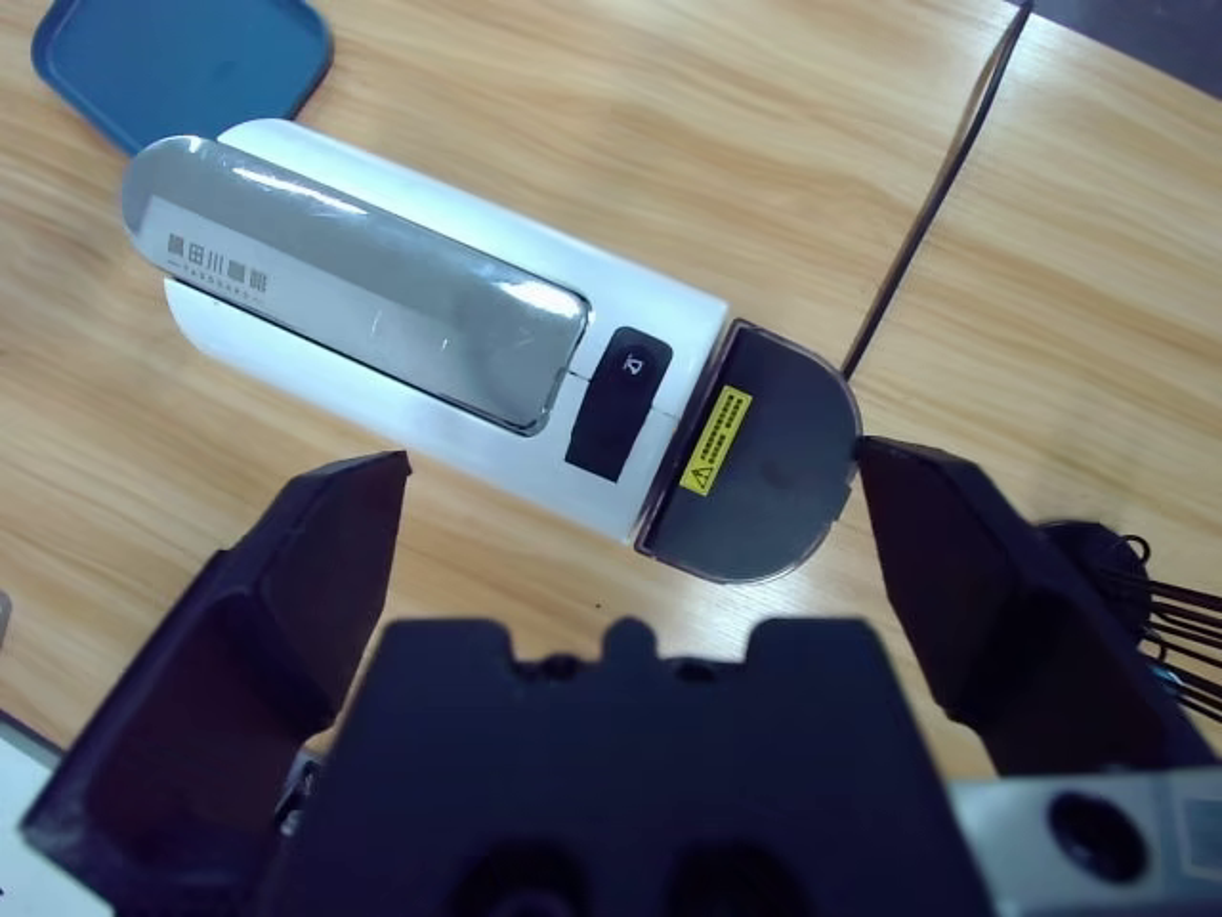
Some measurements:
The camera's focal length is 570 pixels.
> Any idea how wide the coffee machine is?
About 3.6 inches.
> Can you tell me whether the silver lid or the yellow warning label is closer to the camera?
The silver lid.
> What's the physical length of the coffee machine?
About 11.1 inches.
